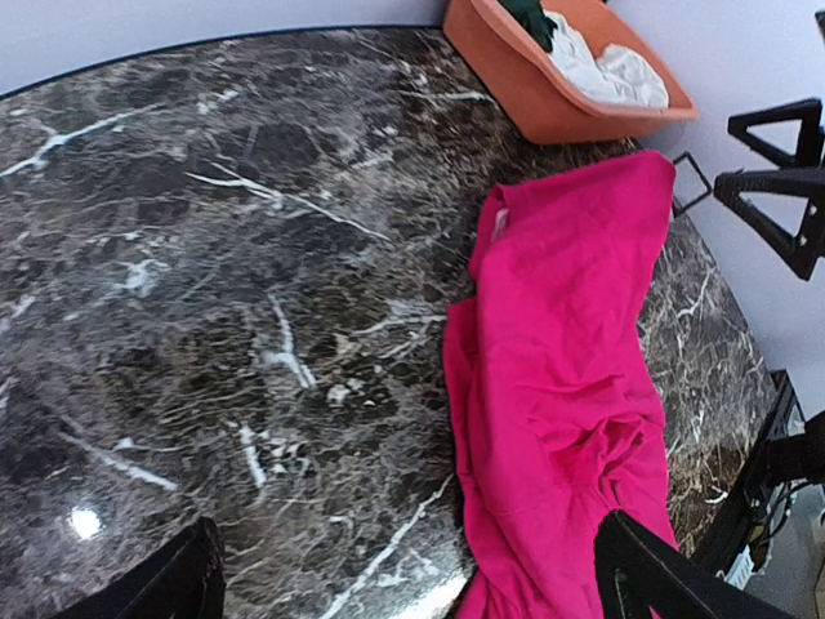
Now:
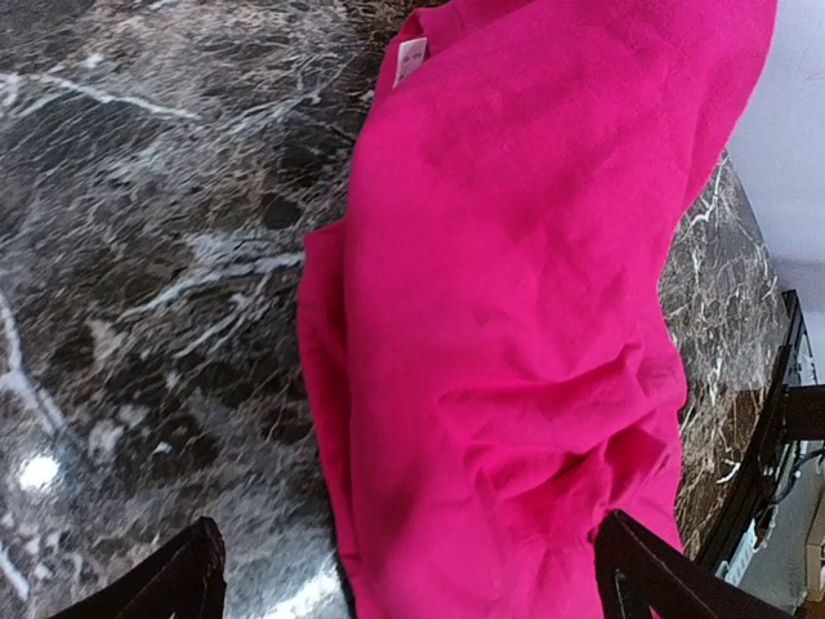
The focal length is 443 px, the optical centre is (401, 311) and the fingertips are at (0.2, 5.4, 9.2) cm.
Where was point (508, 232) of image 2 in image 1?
[547, 306]
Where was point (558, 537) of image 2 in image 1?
[579, 483]
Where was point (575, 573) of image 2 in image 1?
[591, 509]
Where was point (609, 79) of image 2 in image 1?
[589, 235]
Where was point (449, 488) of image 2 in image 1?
[518, 428]
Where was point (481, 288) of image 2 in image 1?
[535, 331]
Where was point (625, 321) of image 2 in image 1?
[607, 353]
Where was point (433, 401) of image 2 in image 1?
[511, 384]
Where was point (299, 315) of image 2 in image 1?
[444, 344]
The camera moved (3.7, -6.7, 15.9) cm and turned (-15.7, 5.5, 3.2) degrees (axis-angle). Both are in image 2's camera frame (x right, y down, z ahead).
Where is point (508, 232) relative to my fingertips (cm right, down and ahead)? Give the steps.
Same point in image 1: (547, 306)
Lens distortion: small
Without the rotation = (547, 306) rotated by (15.7, -5.5, -3.2) degrees = (502, 176)
Shift in y = 176 - 232 = -56 px
Pixels from centre = 176 - 311 = -135 px
Depth = (focal length * move down - pixels from centre * move ahead) / shift = (443 * (-6.7) - (-135) * 15.9) / (-56) = (-2968.1 - (-2146.5)) / (-56) = -821.6 / (-56) = 14.7 cm
Right of the camera = (x - centre x) * depth / focal length = (508 - 401) * 14.7 / 443 = 3.6 cm
Down from the camera = (y - centre y) * depth / focal length = (232 - 311) * 14.7 / 443 = -2.6 cm
Offset = (right, down, depth) - fingertips = (3.6, -2.6, 14.7) - (0.2, 5.4, 9.2) = (3.4, -8.0, 5.5) cm
Between the fingers? no
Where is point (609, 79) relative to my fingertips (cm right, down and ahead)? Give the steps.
Same point in image 1: (589, 235)
Lens distortion: large, but it has little effect on this depth
Without the rotation = (589, 235) rotated by (15.7, -5.5, -3.2) degrees = (547, 96)
Shift in x = 547 - 609 = -62 px
Pixels from centre = 547 - 401 = 146 px
Depth = (focal length * move right - pixels from centre * move ahead) / shift = (443 * 3.7 - 146 * 15.9) / (-62) = (1639.1 - 2321.4) / (-62) = -682.3 / (-62) = 11.0 cm
Right of the camera: about 6.2 cm
Down from the camera: about -6.9 cm
Offset = (right, down, depth) - fingertips = (6.2, -6.9, 11.0) - (0.2, 5.4, 9.2) = (6.0, -12.3, 1.8) cm
Between the fingers? no
